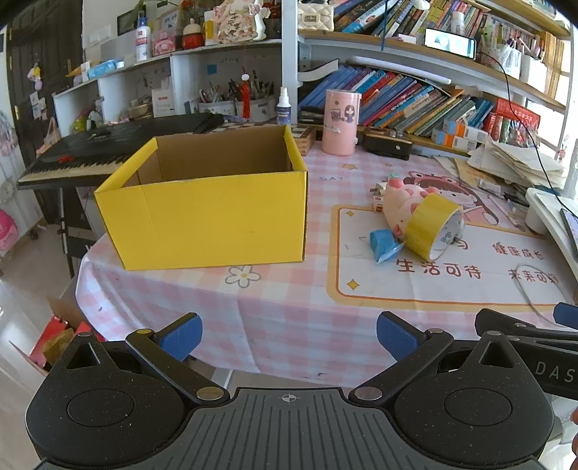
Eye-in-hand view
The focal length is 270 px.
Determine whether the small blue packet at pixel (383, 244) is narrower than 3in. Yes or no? Yes.
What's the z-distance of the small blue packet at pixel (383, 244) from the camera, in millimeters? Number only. 327
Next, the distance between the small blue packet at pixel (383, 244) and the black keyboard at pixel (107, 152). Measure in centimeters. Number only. 82
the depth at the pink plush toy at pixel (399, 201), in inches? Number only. 13
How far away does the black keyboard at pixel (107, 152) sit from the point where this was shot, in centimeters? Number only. 66
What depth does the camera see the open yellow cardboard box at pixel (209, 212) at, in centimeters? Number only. 27
